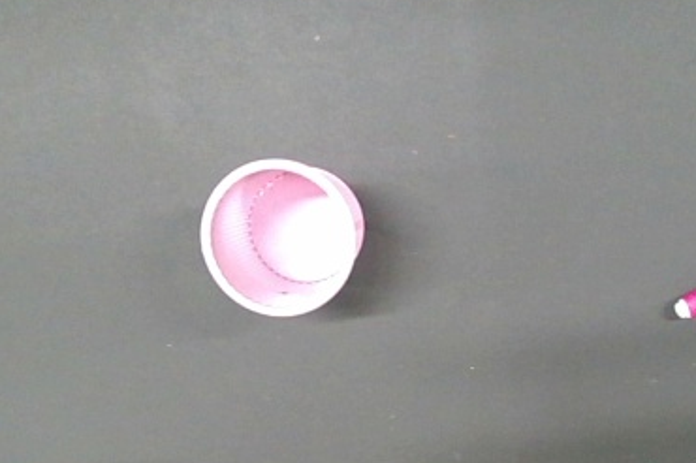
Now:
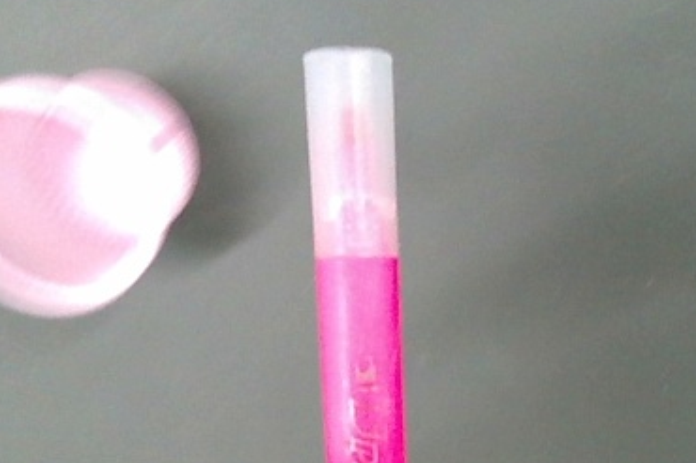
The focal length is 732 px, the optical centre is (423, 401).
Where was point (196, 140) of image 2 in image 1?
[367, 235]
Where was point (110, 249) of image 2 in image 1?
[278, 284]
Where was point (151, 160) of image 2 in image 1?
[354, 240]
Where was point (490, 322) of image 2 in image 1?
[519, 448]
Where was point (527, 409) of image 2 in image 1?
out of view
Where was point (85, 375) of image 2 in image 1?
[201, 366]
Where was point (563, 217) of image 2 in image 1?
[602, 391]
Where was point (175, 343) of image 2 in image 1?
[280, 370]
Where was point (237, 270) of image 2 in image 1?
[352, 335]
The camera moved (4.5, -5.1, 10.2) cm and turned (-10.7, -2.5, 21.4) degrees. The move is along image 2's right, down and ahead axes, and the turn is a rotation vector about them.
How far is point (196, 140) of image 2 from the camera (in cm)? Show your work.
In image 1: (367, 235)
Lens distortion: small
Without the rotation = (367, 235) rotated by (10.7, 2.5, -21.4) degrees = (310, 116)
Shift in x = 310 - 196 = 114 px
Pixels from centre = 310 - 423 = -113 px
Depth = (focal length * move right - pixels from centre * move ahead) / shift = (732 * 4.5 - (-113) * 10.2) / 114 = (3294 - (-1152.6)) / 114 = 4446.6 / 114 = 39.0 cm
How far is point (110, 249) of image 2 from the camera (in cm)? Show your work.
In image 1: (278, 284)
Lens distortion: small
Without the rotation = (278, 284) rotated by (10.7, 2.5, -21.4) degrees = (246, 201)
Shift in x = 246 - 110 = 136 px
Pixels from centre = 246 - 423 = -177 px
Depth = (focal length * move right - pixels from centre * move ahead) / shift = (732 * 4.5 - (-177) * 10.2) / 136 = (3294 - (-1805.4)) / 136 = 5099.4 / 136 = 37.5 cm
